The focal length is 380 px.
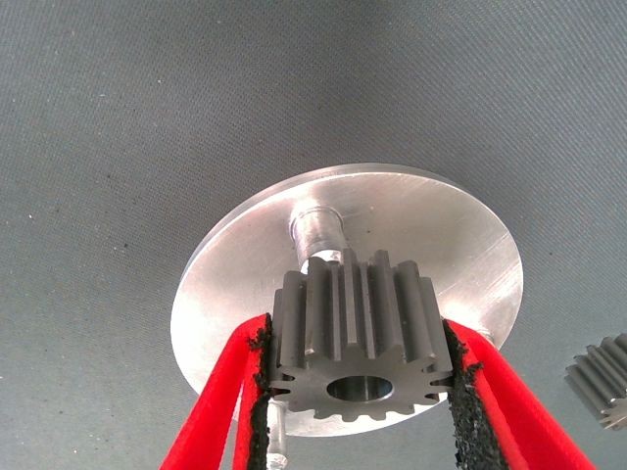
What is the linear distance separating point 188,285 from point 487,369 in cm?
9.2

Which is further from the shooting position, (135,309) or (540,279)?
(540,279)

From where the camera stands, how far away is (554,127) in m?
0.122

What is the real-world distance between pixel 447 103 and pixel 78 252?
4.81 inches

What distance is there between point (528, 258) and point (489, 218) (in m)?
0.035

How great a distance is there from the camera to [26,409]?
151 millimetres

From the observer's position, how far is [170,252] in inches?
4.89

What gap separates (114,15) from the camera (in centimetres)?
8.9

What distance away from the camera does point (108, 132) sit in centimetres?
10.2

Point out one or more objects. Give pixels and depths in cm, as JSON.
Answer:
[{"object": "gear", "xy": [358, 338], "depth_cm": 7.4}, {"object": "disc", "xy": [431, 220], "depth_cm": 12.6}]

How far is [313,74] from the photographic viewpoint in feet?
0.336

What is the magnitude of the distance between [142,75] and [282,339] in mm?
75

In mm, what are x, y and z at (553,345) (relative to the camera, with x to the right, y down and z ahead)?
(111, 51, 180)

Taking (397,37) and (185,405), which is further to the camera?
(185,405)

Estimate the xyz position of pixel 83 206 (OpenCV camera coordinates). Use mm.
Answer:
(-70, -10, 112)

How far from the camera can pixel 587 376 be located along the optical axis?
7.20 inches

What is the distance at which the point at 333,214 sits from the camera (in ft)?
0.388

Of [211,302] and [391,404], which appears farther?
[211,302]
